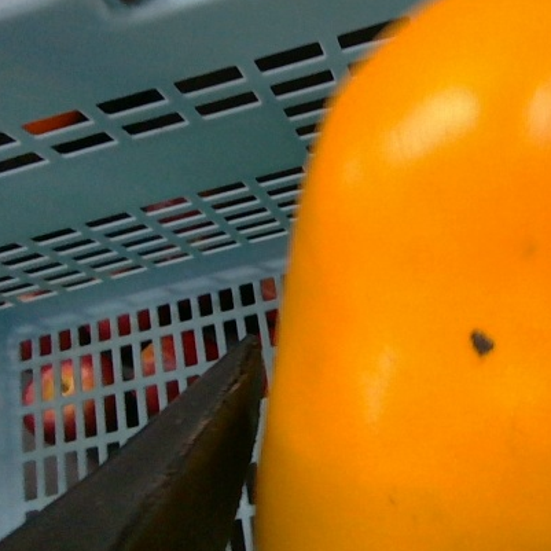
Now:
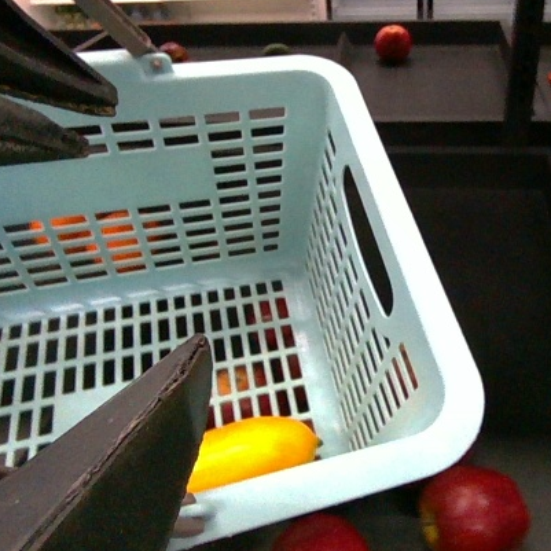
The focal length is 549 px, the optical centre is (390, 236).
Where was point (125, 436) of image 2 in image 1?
on the gripper
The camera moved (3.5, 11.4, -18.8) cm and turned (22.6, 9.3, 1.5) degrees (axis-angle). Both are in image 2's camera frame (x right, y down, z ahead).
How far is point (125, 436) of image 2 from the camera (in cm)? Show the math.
In image 1: it moves with the camera, so can't triangulate
Depth by eye ~ 7.2 cm
